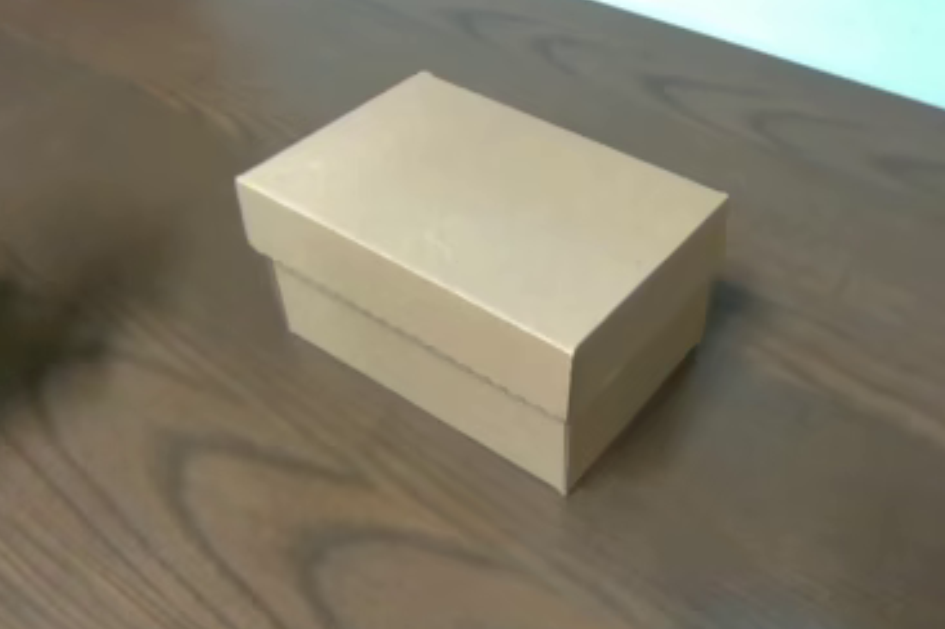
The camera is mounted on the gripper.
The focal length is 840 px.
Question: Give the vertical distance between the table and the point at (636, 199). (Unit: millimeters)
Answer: It's 104 mm up.

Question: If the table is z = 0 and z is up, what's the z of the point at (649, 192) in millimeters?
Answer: It's 103 mm up.

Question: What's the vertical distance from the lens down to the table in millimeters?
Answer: The camera is at 337 mm.

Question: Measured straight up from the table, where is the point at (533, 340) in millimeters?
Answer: It's 99 mm up.

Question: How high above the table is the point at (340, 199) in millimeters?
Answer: Its height is 104 mm.

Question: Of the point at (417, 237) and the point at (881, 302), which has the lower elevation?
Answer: It's the point at (881, 302).

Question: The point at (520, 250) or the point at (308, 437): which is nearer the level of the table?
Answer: It's the point at (308, 437).

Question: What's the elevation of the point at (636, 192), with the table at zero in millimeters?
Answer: Its height is 103 mm.

